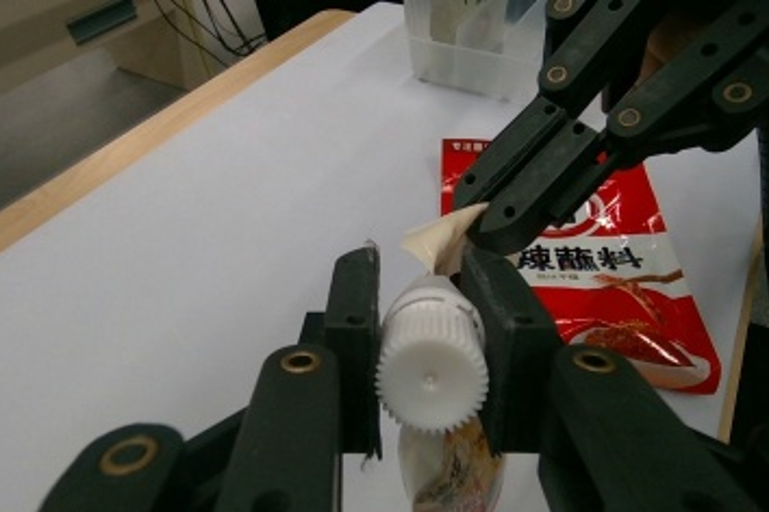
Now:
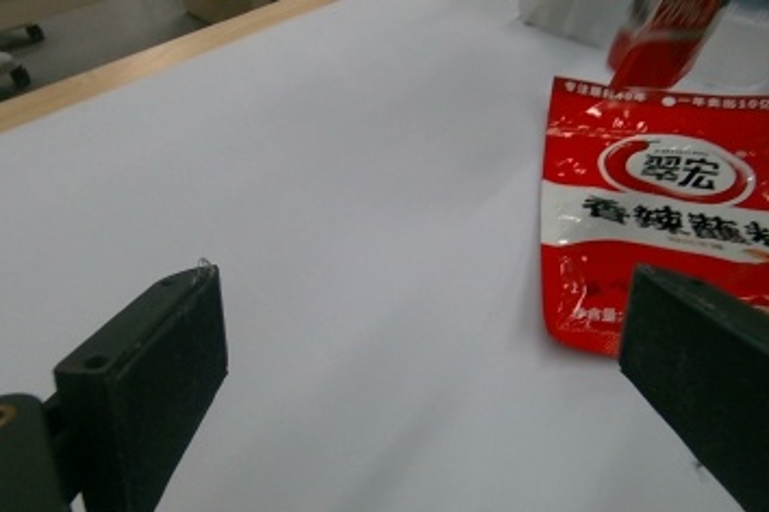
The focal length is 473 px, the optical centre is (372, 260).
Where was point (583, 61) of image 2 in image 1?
[471, 111]
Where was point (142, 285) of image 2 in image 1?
[125, 390]
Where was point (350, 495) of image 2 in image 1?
out of view
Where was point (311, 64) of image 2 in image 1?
[239, 153]
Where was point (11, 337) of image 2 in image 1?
[25, 456]
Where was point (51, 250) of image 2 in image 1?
[43, 373]
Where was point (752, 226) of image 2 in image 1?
[603, 252]
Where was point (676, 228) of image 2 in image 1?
[545, 264]
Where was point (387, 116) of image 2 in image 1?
[309, 195]
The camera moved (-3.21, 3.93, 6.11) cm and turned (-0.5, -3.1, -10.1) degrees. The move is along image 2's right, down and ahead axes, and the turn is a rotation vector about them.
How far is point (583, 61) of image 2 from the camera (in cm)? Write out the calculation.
Match in image 1: (471, 111)
Lens distortion: small
Corrected for the turn = (471, 111) rotated by (0.5, 3.1, 10.1) degrees = (524, 127)
Parallax in y = 127 - 61 = 66 px
Pixels from centre = 127 - 260 = -133 px
Depth = (focal length × move down - pixels from centre × move ahead) / parallax = (473 × 3.93 - (-133) × 6.11) / 66 = (1858.89 - (-812.63)) / 66 = 2671.52 / 66 = 40.5 cm
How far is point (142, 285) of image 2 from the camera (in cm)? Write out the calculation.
Match in image 1: (125, 390)
Lens distortion: small
Corrected for the turn = (125, 390) rotated by (0.5, 3.1, 10.1) degrees = (139, 340)
Parallax in y = 340 - 285 = 55 px
Pixels from centre = 340 - 260 = 80 px
Depth = (focal length × move down - pixels from centre × move ahead) / parallax = (473 × 3.93 - 80 × 6.11) / 55 = (1858.89 - 488.8) / 55 = 1370.09 / 55 = 24.9 cm
